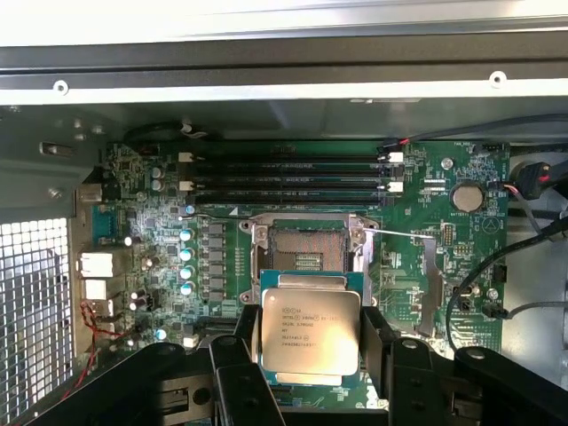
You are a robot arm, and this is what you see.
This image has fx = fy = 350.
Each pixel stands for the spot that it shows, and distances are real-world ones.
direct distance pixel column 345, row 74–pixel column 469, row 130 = 141 millimeters.
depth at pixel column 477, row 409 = 92 millimeters.
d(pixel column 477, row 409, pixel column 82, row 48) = 159 millimeters.
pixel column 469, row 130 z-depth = 210 millimeters.
